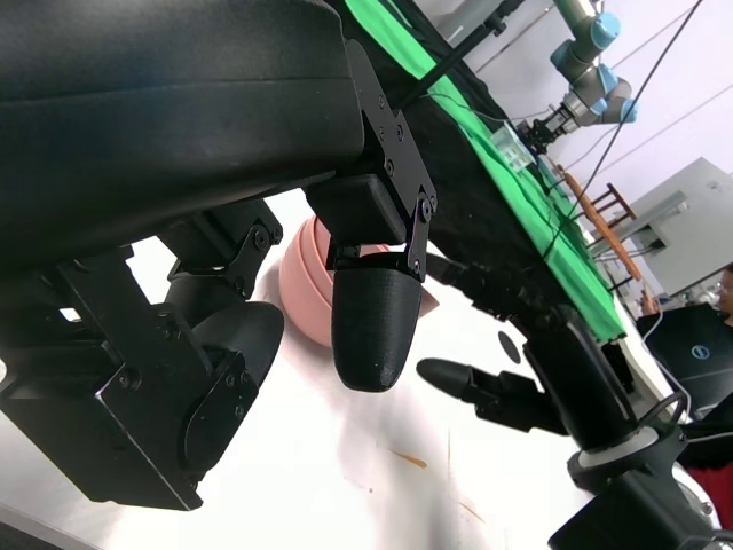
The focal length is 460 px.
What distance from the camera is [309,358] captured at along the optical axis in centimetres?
35.6

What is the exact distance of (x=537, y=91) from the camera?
1.85 m

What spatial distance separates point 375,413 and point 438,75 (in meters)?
0.70

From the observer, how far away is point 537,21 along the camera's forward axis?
1744 millimetres

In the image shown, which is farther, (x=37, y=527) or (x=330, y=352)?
(x=330, y=352)

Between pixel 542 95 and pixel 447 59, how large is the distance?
1198 mm

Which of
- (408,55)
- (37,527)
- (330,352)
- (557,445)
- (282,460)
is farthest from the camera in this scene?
(408,55)

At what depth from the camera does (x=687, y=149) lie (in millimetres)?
1918

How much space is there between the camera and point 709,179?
1.50m

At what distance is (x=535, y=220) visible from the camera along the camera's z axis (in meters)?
1.01

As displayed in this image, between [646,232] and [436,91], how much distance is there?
1.04 metres

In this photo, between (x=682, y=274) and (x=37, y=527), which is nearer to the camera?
(x=37, y=527)

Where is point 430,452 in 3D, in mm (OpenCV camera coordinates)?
(50, 157, 400)

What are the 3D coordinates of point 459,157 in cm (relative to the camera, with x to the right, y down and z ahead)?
(18.1, -24.5, 94.7)

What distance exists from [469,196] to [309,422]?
0.77 m

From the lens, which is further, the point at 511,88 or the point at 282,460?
the point at 511,88

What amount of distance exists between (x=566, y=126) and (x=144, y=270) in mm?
1348

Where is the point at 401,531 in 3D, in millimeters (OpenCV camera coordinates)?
(20, 184, 323)

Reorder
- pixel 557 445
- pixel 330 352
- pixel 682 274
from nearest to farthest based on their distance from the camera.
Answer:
pixel 330 352 → pixel 557 445 → pixel 682 274

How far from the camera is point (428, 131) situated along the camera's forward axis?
0.93m

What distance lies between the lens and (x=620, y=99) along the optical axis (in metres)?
1.38

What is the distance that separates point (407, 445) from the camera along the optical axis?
382mm

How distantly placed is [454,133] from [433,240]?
9.63 inches
